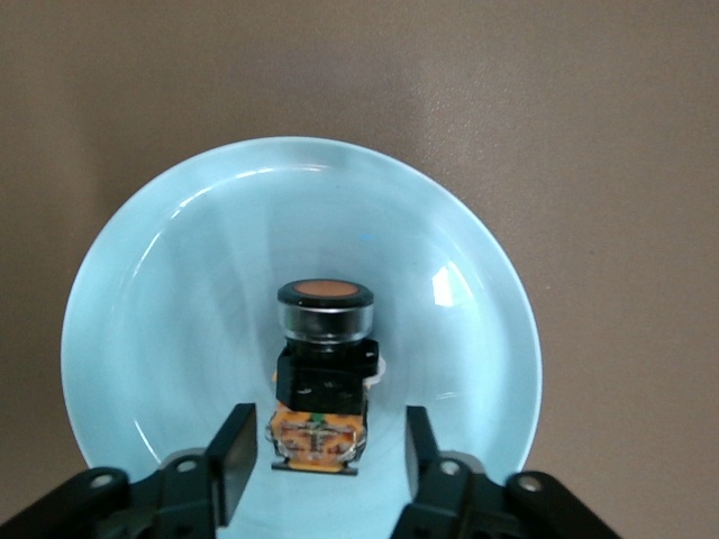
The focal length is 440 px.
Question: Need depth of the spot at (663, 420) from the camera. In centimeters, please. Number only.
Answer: 17.8

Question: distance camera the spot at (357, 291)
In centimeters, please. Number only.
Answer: 15.5

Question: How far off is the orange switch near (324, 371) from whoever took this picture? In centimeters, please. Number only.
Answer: 14.8

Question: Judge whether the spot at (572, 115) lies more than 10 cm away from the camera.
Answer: yep

